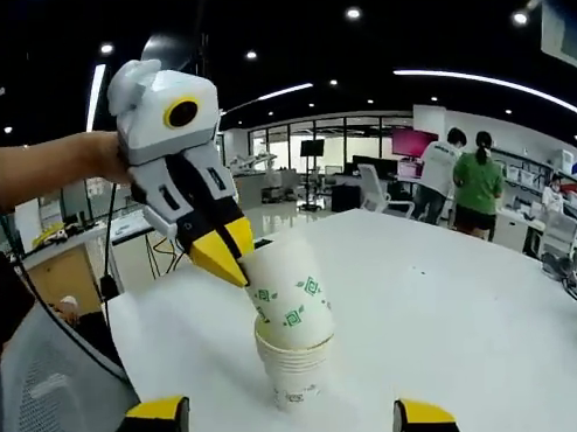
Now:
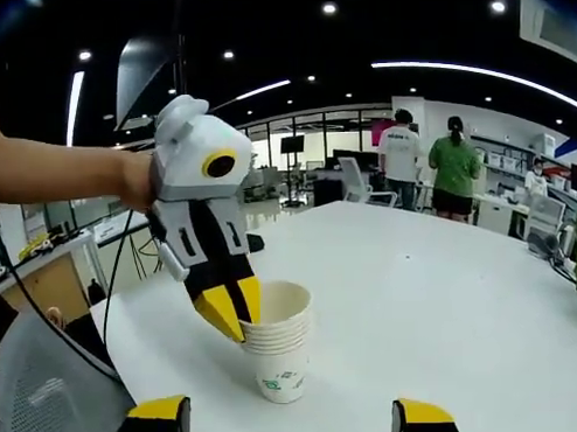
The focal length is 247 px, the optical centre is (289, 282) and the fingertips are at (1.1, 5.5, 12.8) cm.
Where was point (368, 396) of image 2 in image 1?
[377, 408]
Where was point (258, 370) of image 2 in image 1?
[268, 382]
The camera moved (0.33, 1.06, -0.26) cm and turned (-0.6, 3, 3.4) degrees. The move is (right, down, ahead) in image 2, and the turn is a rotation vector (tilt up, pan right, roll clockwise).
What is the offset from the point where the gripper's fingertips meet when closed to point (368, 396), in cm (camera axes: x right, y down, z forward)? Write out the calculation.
In image 1: (377, 408)
Lens distortion: too large to triangulate
Depth by eye ≈ 24.5 cm
Right of the camera ≈ 8.8 cm
Down from the camera ≈ 12.7 cm
Offset = (right, down, depth) - fingertips = (8.8, 12.7, 24.5) - (1.1, 5.5, 12.8) = (7.7, 7.2, 11.7) cm
Would closing now pinch that exact spot? no
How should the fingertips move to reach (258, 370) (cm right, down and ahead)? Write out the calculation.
In image 1: (268, 382)
Lens distortion: too large to triangulate
Depth by eye ≈ 21.7 cm
Right of the camera ≈ -2.8 cm
Down from the camera ≈ 8.2 cm
Offset = (right, down, depth) - fingertips = (-2.8, 8.2, 21.7) - (1.1, 5.5, 12.8) = (-3.9, 2.7, 8.9) cm
Would closing now pinch that exact spot? no
